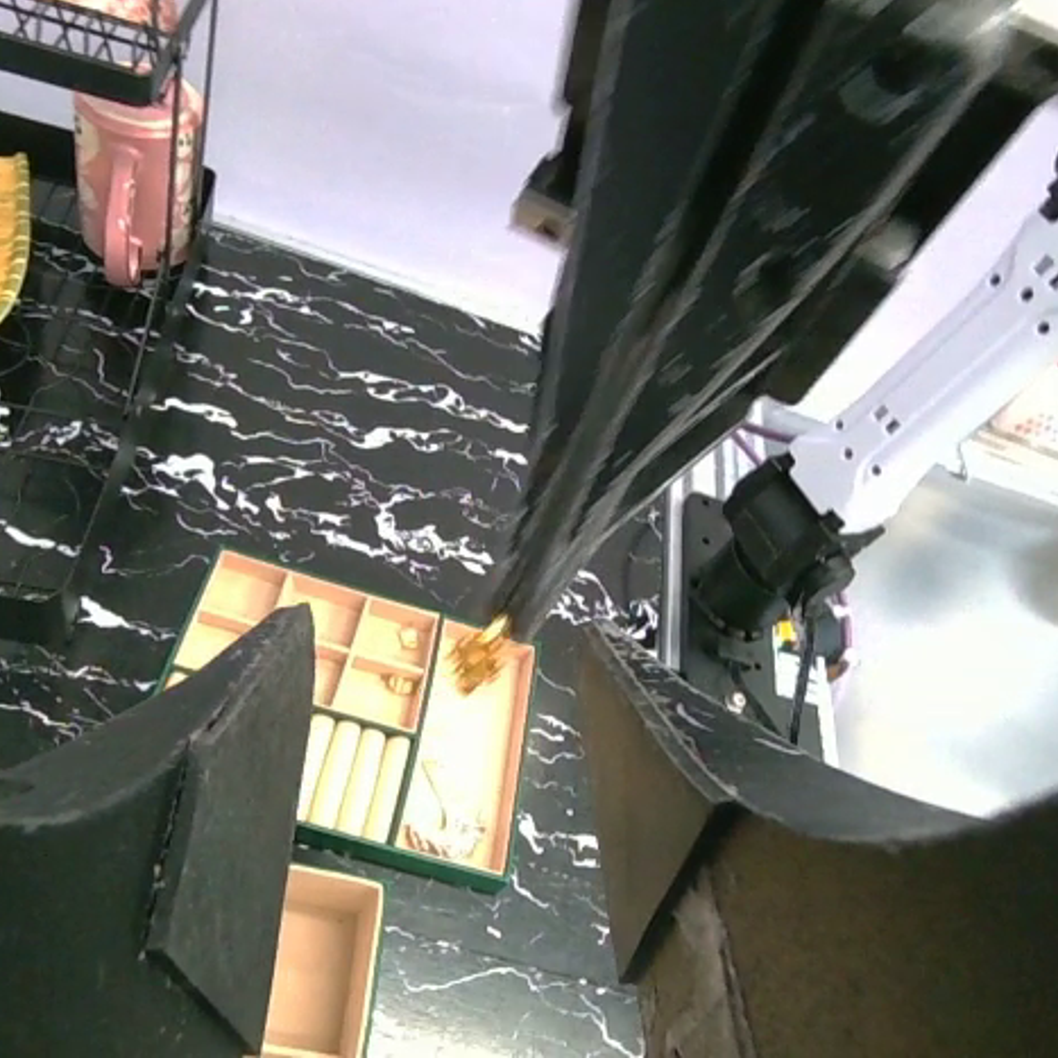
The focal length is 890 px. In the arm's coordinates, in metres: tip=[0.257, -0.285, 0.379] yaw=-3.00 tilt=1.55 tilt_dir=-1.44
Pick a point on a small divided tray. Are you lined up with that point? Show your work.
Small divided tray: pixel (413, 762)
Going straight down, the gripper lands at: (258, 1019)
Gap right in the image ≈ 0.067 m
Gap up in the image ≈ 0.131 m
Image right, in the arm's axes = (cos(yaw), sin(yaw)) = (cos(-3.00), sin(-3.00)) = (-0.990, -0.141)
Image up, in the arm's axes = (-sin(yaw), cos(yaw)) = (0.141, -0.990)
Move = gap right × image right + gap up × image up = 0.067 × (-0.990, -0.141) + 0.131 × (0.141, -0.990) = (-0.048, -0.139) m
Target = tip + move = (0.257, -0.285) + (-0.048, -0.139) = (0.209, -0.424) m
Length of the move = √((-0.048)² + (-0.139)²) = 0.147 m
Lined up (within 0.02 m)? 0.147 ≥ 0.02, so no
